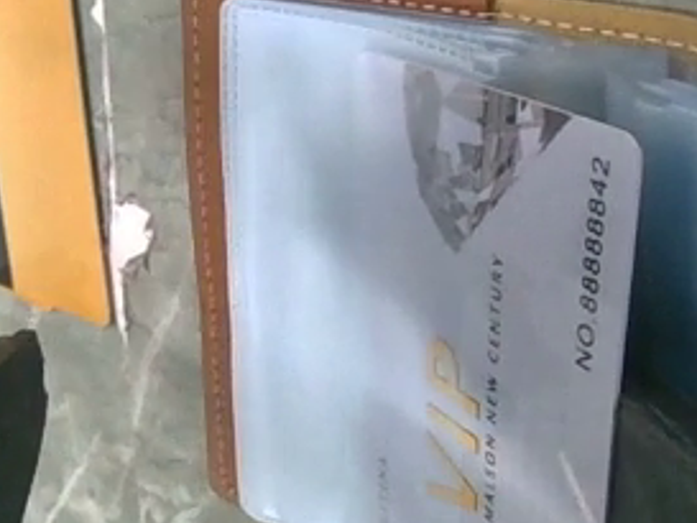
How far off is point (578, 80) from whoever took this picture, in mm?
about 126 millimeters
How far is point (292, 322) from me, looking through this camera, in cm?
about 18 centimeters
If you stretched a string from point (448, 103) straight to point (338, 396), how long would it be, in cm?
about 6 centimeters
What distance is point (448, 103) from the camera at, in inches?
about 5 inches
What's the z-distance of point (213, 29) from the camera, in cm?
about 18 centimeters
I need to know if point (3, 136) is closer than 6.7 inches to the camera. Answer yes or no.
no
